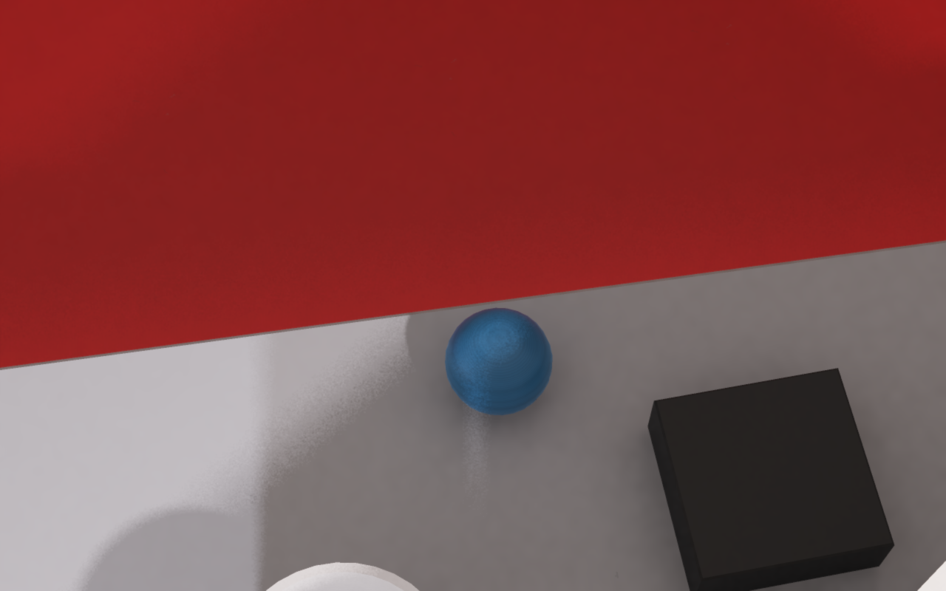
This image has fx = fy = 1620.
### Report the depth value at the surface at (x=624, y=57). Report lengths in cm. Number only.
143.4

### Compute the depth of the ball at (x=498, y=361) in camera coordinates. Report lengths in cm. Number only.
57.9

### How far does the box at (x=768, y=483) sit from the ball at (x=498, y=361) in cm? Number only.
10.4

